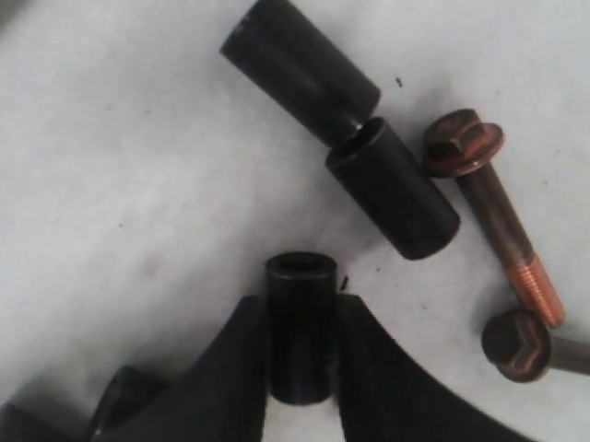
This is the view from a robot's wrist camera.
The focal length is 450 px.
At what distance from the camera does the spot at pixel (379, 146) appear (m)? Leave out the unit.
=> 0.102
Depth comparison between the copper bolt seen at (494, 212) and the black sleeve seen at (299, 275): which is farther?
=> copper bolt
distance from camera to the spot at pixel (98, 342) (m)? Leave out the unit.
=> 0.117
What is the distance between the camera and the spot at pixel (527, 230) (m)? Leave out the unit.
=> 0.152
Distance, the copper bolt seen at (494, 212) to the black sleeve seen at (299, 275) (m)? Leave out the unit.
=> 0.060
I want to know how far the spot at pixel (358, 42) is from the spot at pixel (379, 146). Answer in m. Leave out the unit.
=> 0.038
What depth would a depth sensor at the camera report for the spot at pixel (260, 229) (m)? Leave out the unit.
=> 0.125
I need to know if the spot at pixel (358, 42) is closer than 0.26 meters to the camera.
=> yes
